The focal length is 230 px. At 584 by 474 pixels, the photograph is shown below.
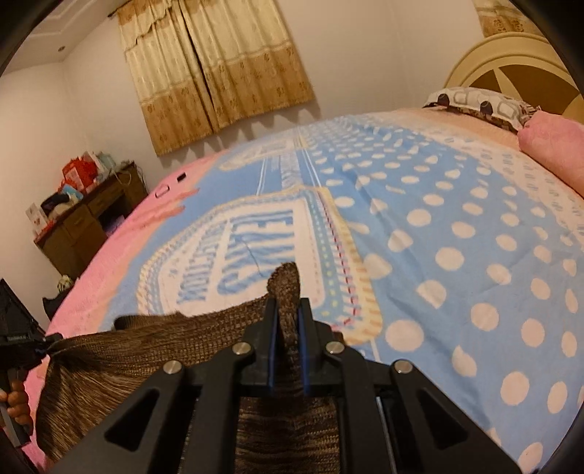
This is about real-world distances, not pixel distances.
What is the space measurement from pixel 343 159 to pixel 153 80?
1934 mm

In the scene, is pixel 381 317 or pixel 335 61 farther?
pixel 335 61

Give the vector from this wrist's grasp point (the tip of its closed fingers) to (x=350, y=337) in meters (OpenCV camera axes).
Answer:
(0.049, 0.030, 0.026)

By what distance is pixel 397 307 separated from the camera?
15.9cm

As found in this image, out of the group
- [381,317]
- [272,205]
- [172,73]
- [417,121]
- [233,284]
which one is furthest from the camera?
[172,73]

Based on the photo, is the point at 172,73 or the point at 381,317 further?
the point at 172,73

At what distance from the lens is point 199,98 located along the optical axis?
1408 mm

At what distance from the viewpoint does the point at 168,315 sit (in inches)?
8.81

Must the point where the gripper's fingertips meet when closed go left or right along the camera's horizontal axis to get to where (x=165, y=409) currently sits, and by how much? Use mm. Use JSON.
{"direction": "left", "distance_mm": 38}

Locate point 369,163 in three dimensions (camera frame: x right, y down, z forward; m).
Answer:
(0.162, -0.164, 0.384)

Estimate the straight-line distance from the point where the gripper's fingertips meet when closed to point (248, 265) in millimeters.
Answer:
130

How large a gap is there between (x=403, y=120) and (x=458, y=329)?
0.804 metres

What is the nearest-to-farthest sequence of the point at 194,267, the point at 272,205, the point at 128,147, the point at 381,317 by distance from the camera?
the point at 381,317 < the point at 194,267 < the point at 272,205 < the point at 128,147

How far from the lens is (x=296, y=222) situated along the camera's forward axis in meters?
0.294

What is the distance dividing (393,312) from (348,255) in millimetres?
80

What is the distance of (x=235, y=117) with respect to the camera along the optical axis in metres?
1.534

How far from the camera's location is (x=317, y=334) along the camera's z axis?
90 mm

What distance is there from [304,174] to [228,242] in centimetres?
21.7

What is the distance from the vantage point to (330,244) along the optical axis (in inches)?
9.52

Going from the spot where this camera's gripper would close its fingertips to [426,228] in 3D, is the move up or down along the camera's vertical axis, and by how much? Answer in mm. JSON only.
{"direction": "up", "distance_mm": 60}

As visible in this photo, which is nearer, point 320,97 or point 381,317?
point 381,317

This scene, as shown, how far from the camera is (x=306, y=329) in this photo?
0.303ft

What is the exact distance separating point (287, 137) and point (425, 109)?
31.34 inches

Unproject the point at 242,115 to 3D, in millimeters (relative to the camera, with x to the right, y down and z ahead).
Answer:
(-333, -1069, 1538)

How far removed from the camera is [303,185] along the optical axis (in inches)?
15.02

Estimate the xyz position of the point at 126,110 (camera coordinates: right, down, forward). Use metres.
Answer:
(-1.471, -1.289, 1.383)

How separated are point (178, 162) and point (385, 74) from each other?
2.018 metres
